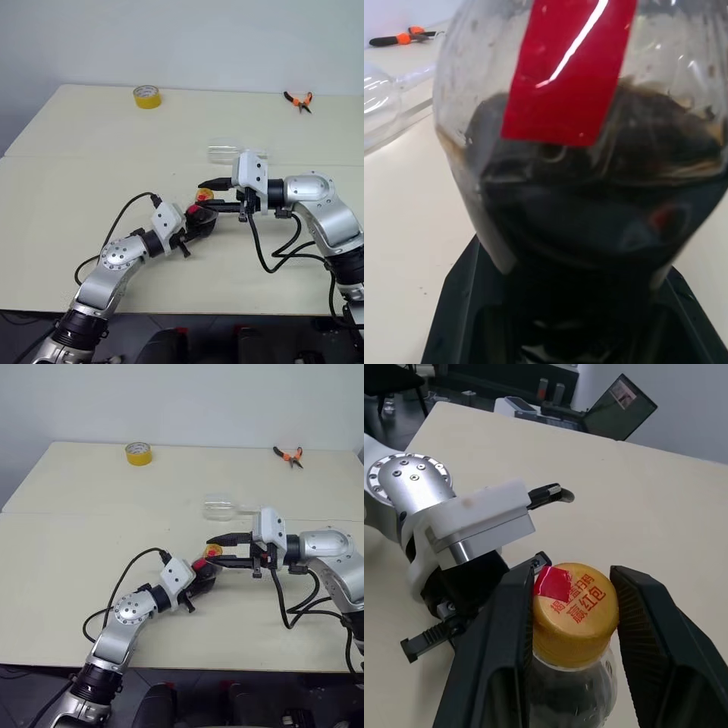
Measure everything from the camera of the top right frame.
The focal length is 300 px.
Tell me how far into the scene pixel [450, 306] sits, measured from the camera. In cm, please. Roughly is fine. Digits only.
Answer:
6
Tell me how far into the scene pixel [365, 157] sits, measured from the camera. In cm, please. Roughly is fine. Digits only.
Answer:
24
Tell me how far into the scene pixel [479, 306] sits, measured from the camera. In cm, please. Roughly is fine. Digits only.
Answer:
6
Tell me how far into the scene pixel [482, 263] sits, measured from the camera. In cm, please. Roughly is fine. Digits only.
Answer:
7
Tell me how far into the scene pixel [683, 317] sits, measured from the camera. In cm, please. Roughly is fine. Digits only.
Answer:
7
Tell me how far into the scene pixel [454, 303] sits, measured from the camera. In cm, please. Roughly is fine. Digits only.
Answer:
6
What depth does the camera see pixel [442, 293] at in cm? Roughly is fine. Digits only.
Answer:
6
Please estimate how far pixel [454, 303] lies from pixel [482, 263]. In cm, please. Roughly is fine. Digits only.
Answer:
1
